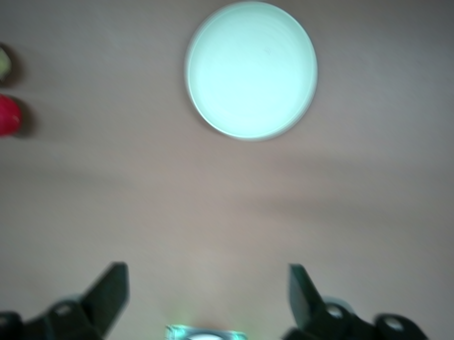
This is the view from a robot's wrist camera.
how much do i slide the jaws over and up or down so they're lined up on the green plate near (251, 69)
5.5 cm to the right, 20.3 cm up

